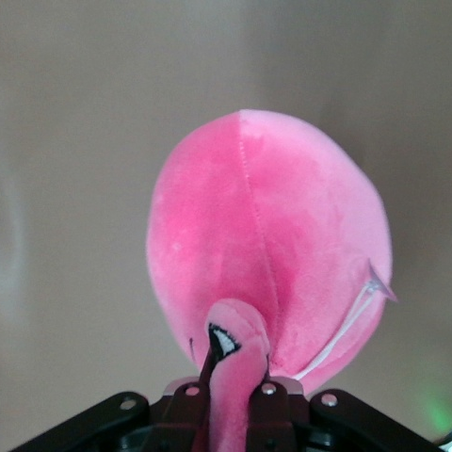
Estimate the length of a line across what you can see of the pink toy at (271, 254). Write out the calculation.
Actual size ≈ 15.6 cm
Endpoints: (223, 116), (317, 386)
Size in pixels = √((317 - 223)² + (386 - 116)²) = 286 px
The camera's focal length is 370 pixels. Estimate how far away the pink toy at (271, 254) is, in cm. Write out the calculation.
Depth = focal length · actual size / size in pixels = 370 · 15.6 / 286 = 20.2 cm
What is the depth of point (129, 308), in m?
0.636
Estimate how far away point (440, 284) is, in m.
0.642
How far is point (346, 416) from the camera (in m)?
0.102
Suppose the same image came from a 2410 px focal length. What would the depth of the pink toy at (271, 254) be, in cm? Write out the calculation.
Depth = focal length · actual size / size in pixels = 2410 · 15.6 / 286 = 131.5 cm
